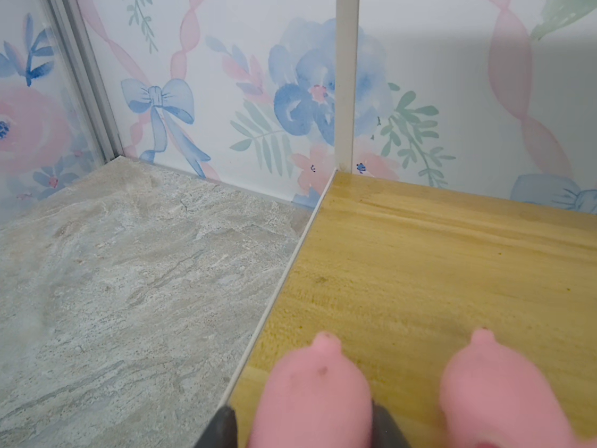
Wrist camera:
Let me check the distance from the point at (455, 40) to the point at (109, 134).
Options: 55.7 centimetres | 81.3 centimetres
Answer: 55.7 centimetres
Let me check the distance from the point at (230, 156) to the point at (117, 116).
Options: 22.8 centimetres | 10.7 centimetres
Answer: 22.8 centimetres
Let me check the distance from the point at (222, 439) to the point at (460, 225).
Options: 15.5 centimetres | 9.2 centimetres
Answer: 15.5 centimetres
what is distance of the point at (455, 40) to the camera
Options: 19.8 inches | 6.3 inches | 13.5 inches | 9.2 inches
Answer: 13.5 inches
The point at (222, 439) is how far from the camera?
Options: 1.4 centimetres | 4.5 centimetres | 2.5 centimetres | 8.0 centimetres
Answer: 8.0 centimetres
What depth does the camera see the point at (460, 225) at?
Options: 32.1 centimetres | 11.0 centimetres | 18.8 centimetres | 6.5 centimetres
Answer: 18.8 centimetres
